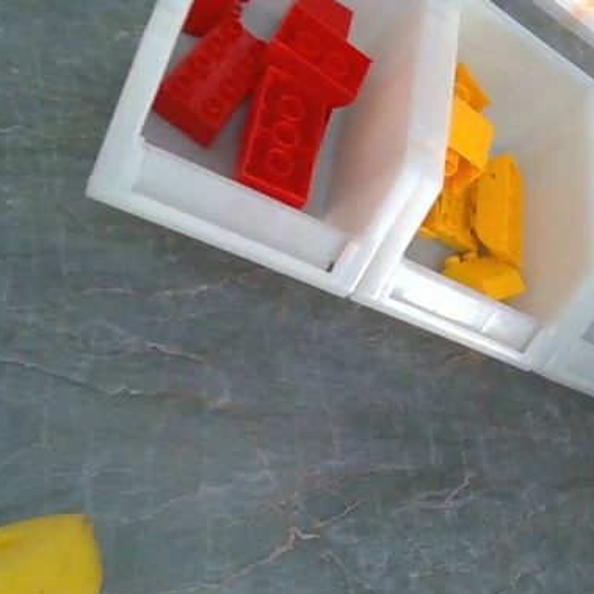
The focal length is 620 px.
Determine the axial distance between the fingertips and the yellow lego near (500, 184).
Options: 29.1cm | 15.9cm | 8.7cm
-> 29.1cm
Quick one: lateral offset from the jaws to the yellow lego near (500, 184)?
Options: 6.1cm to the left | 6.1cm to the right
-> 6.1cm to the right
